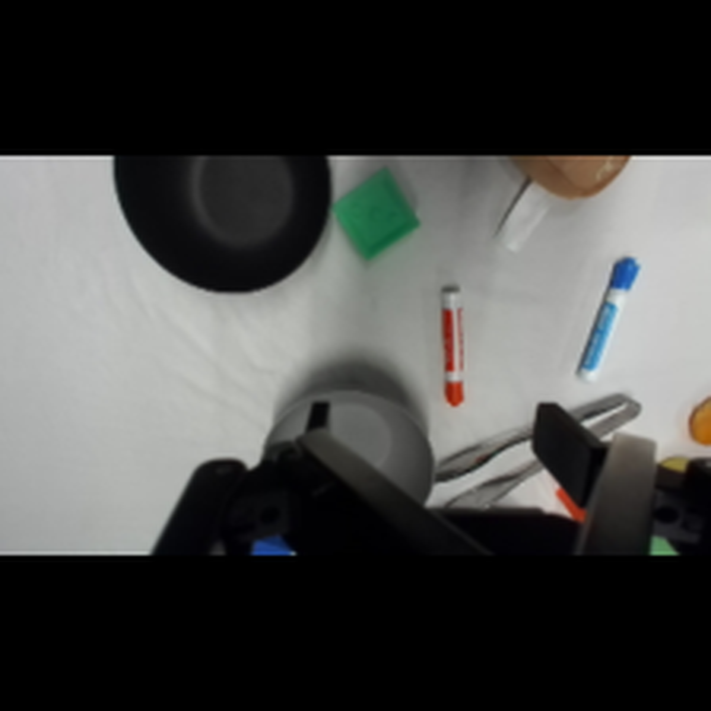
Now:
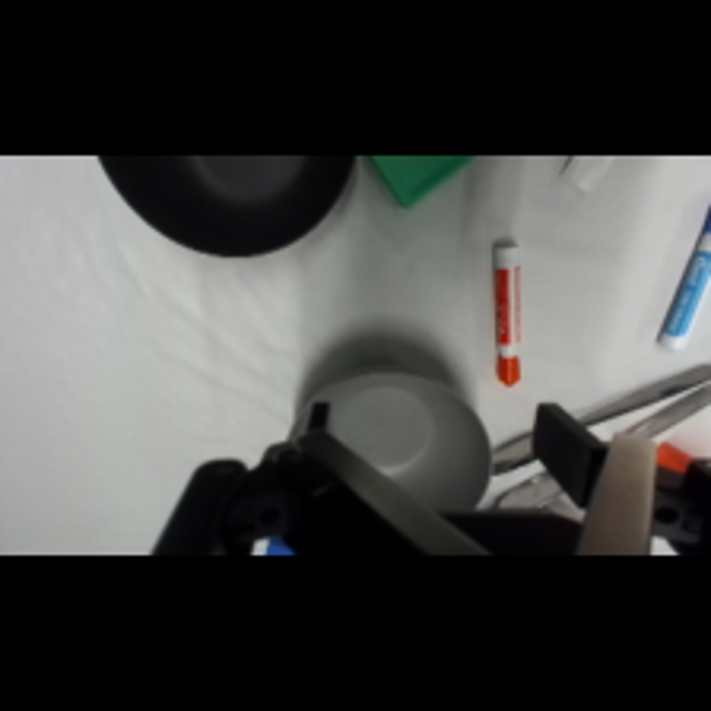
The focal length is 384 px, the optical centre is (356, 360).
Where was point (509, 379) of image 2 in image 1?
[455, 400]
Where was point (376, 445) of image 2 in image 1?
hidden
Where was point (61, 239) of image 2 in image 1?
[81, 270]
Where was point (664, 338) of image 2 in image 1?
[582, 371]
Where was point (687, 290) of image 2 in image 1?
[597, 333]
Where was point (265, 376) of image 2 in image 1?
[249, 391]
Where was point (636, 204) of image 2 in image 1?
[555, 263]
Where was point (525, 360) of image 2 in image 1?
[468, 384]
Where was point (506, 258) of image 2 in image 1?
[451, 301]
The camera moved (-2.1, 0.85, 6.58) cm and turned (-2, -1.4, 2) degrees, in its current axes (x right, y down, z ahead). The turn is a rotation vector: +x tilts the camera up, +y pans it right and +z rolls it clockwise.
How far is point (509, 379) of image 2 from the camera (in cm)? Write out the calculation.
Same point in image 1: (455, 400)
Lens distortion: small
With the camera's turn undone = (455, 400) rotated by (2, 1.4, -2) degrees = (466, 383)
Shift in x = 466 - 509 = -43 px
Pixels from centre = 466 - 356 = 110 px
Depth = (focal length * move right - pixels from centre * move ahead) / shift = (384 * (-2.1) - 110 * 6.58) / (-43) = (-806.4 - 723.8) / (-43) = -1530.2 / (-43) = 35.6 cm
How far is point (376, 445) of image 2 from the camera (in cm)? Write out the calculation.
Same point in image 1: hidden, so can't triangulate
Depth ~ 39.1 cm
